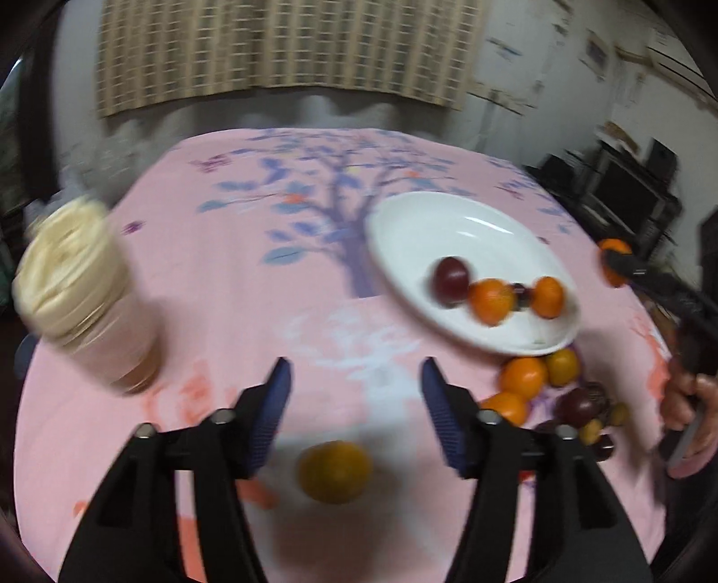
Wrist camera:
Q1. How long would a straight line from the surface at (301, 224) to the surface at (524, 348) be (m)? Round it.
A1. 0.26

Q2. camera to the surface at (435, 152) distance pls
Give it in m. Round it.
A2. 0.58

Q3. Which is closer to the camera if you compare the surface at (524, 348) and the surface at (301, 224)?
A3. surface at (524, 348)

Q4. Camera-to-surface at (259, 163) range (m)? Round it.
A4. 0.39

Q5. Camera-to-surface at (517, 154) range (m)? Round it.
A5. 1.10

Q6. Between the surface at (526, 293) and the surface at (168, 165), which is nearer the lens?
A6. surface at (526, 293)

